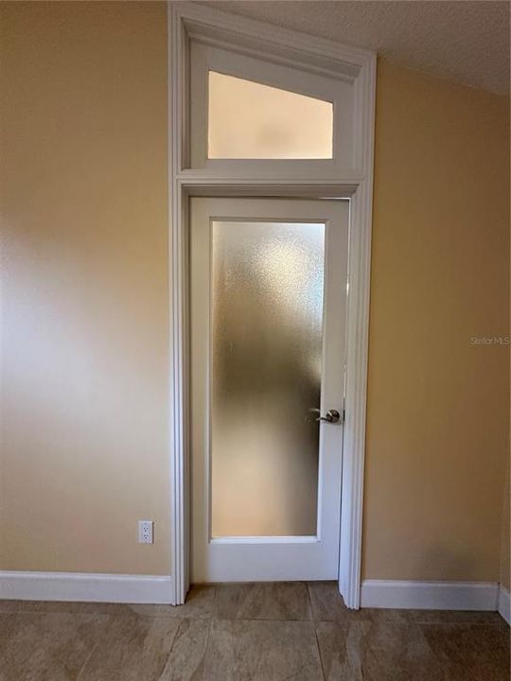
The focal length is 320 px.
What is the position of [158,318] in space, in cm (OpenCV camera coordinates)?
(-47, -11, 157)

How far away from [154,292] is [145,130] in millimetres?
739

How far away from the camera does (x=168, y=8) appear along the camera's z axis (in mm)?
1435

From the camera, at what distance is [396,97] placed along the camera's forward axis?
4.88 feet

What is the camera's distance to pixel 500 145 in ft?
4.91

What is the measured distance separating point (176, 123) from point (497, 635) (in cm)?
278

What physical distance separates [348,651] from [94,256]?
82.8 inches

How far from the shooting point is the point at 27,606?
161cm

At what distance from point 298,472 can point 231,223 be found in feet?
4.48

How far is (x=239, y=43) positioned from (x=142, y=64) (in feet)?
1.50

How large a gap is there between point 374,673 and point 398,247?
182cm

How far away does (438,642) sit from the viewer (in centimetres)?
146

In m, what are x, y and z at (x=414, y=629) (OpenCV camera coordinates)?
(0.74, 1.35, 1.52)

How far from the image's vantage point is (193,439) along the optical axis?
170cm

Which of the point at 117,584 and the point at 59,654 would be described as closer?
the point at 59,654

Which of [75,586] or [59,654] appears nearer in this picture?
[59,654]

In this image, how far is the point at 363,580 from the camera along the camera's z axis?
5.36 ft

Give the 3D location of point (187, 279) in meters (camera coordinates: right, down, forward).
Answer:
(-0.33, -0.30, 1.61)

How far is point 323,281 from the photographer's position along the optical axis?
1659mm

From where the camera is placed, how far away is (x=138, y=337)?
1577mm
